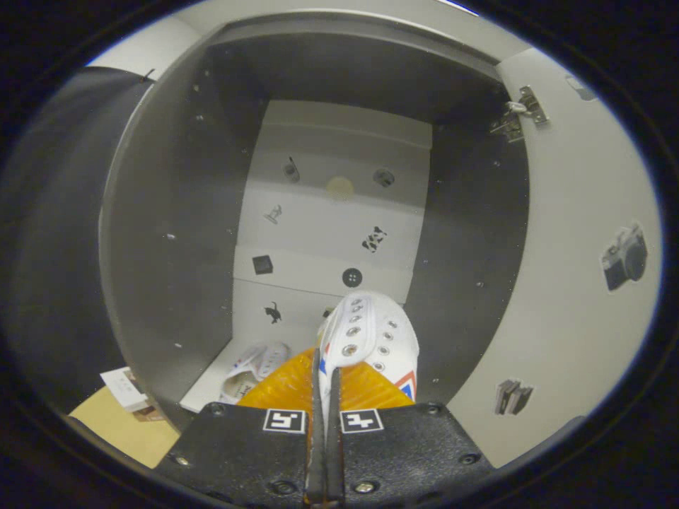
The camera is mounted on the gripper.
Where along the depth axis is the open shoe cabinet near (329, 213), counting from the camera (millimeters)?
415 mm
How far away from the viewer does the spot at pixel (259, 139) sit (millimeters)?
383 mm
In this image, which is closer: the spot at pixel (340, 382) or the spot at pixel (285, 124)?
the spot at pixel (340, 382)
